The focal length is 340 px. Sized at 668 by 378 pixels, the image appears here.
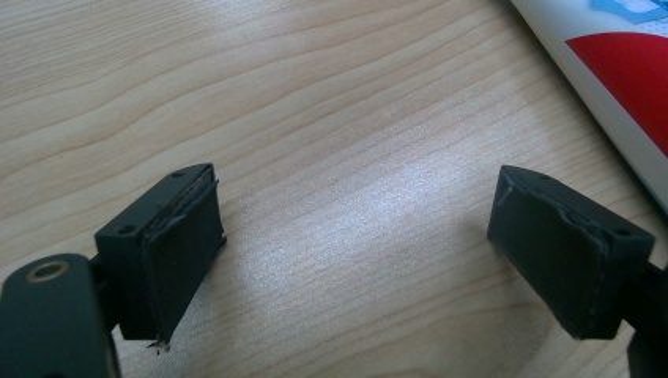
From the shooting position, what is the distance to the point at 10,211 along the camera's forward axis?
0.349ft

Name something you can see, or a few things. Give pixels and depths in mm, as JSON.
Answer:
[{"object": "tube", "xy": [623, 71], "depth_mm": 104}]

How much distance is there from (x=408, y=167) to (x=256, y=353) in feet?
0.240

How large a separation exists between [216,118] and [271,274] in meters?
0.059

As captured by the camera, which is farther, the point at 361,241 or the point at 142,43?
the point at 142,43

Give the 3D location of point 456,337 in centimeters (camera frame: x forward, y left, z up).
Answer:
(9.5, -3.4, -4.1)

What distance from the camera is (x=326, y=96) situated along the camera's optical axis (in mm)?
126

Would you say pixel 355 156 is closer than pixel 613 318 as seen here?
No

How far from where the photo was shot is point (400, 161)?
0.116 metres

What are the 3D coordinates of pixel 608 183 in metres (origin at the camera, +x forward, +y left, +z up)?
(0.114, -0.092, 0.002)

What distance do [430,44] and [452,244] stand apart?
0.271 ft

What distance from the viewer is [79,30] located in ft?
0.452

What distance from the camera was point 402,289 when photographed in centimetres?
10.0

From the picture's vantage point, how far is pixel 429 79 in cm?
13.1

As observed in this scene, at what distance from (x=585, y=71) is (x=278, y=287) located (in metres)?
0.123

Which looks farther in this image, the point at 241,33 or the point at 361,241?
the point at 241,33

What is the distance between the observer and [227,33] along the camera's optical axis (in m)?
0.138

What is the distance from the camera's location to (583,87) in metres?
0.118
